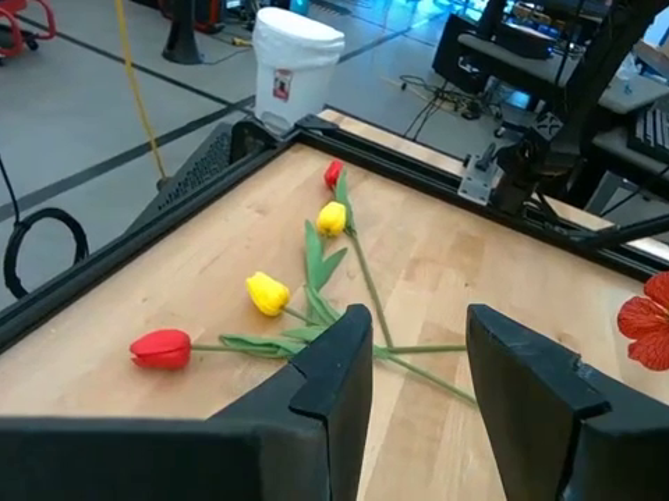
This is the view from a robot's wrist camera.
Estimate how far from the lens the spot at pixel x=332, y=32 is. 2478 mm
Estimate the distance between the camera and the spot at pixel x=206, y=103. 2910 mm
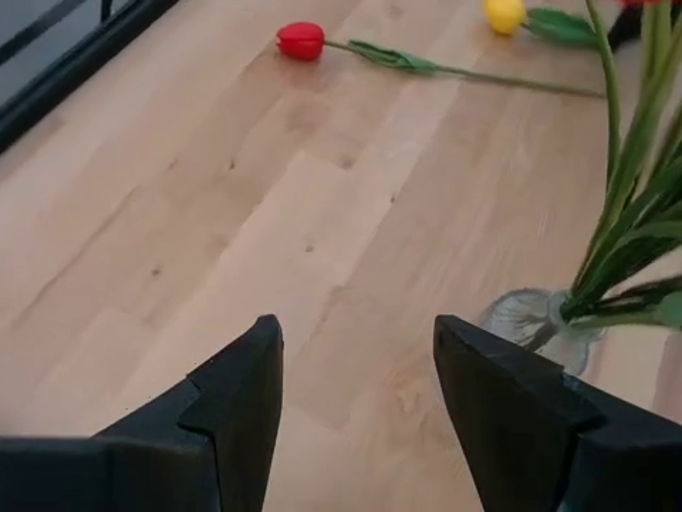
Estimate how far from the lens the spot at pixel x=388, y=145 is. 443 mm
Estimate the distance between the camera and the spot at pixel x=299, y=251. 379 mm
